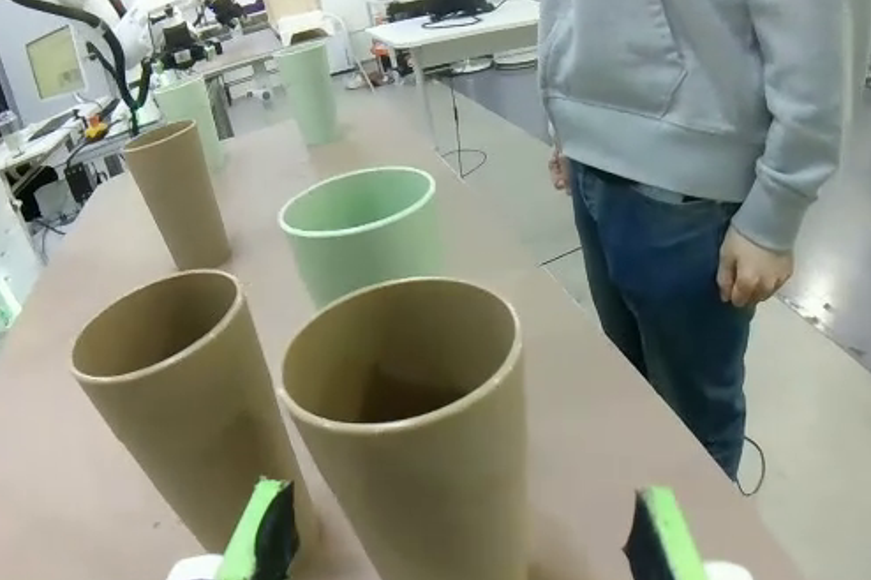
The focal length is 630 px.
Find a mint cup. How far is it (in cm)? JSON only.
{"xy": [360, 230], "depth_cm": 30.9}
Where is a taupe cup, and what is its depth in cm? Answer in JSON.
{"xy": [404, 374], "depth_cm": 27.4}
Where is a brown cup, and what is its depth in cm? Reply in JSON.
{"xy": [164, 159], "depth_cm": 60.9}
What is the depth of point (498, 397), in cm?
19.5
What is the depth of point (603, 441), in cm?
37.5
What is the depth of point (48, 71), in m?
2.868
